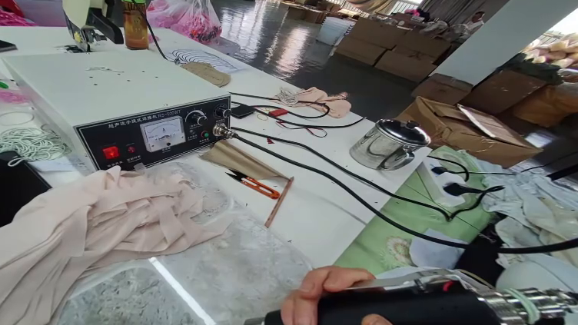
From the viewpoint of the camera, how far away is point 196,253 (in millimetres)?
268

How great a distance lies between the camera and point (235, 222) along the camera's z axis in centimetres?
32.7

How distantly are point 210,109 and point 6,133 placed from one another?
0.34 m

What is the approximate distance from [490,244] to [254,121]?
604 mm

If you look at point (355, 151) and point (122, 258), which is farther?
point (355, 151)

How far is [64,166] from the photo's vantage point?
29.0 centimetres

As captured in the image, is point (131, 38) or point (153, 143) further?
point (131, 38)

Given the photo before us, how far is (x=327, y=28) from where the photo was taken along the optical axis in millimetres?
7105

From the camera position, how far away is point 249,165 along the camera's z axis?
0.43 meters

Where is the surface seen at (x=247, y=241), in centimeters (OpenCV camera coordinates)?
(-5.7, 13.9, 31.0)

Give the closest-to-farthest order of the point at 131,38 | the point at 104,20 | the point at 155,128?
the point at 155,128 → the point at 104,20 → the point at 131,38

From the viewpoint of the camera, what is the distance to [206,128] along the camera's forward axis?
1.303ft

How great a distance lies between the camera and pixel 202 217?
1.018 ft

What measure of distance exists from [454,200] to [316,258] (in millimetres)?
509

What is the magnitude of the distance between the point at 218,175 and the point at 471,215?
65.3 centimetres

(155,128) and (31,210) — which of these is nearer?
(31,210)

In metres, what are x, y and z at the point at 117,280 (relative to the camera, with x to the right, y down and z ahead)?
(-0.177, 0.164, 0.211)

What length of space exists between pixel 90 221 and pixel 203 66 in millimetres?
741

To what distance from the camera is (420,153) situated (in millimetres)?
777

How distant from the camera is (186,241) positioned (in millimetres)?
264

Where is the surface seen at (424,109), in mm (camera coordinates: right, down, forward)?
(555, -306, 1250)

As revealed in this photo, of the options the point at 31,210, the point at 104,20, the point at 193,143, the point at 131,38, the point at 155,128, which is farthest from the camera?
the point at 131,38

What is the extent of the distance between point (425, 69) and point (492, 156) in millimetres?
5560
